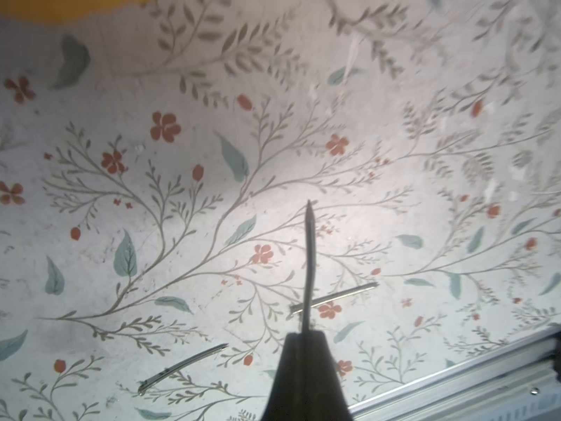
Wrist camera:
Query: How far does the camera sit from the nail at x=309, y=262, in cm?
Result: Approximately 17.5cm.
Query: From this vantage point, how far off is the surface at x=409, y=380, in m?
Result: About 0.221m.
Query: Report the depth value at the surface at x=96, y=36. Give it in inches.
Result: About 5.0in from the camera.
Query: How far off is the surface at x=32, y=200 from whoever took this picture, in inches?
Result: About 5.9in.
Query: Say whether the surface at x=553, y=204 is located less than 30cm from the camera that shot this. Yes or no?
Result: yes
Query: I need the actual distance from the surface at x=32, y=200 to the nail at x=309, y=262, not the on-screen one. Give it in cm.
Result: About 17.0cm.
